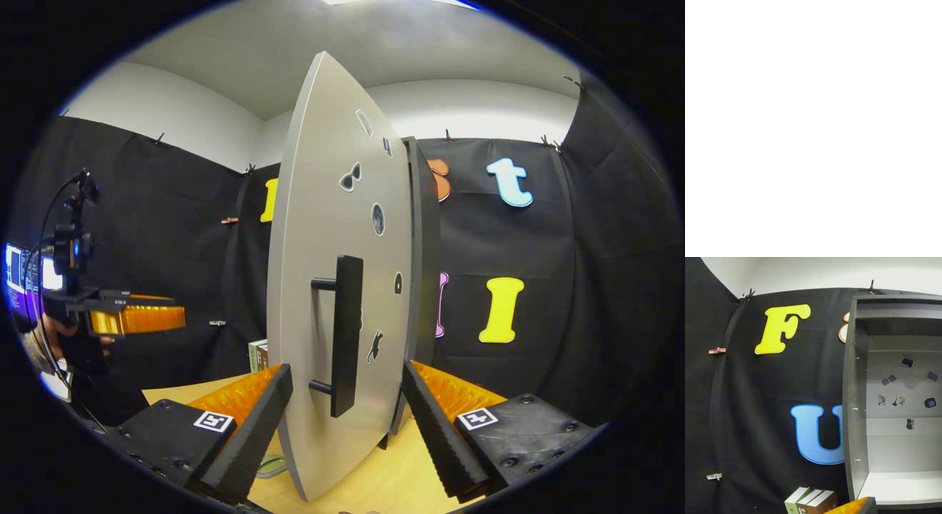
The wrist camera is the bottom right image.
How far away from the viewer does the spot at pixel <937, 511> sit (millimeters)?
520 mm.
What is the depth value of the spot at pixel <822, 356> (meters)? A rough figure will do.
1.04 m.
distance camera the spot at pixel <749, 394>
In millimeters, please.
1089 mm.
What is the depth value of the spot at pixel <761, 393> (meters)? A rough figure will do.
1.07 m.
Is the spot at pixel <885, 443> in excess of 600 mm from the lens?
Yes.
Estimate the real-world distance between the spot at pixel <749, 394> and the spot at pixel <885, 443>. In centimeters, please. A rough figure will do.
76 cm.
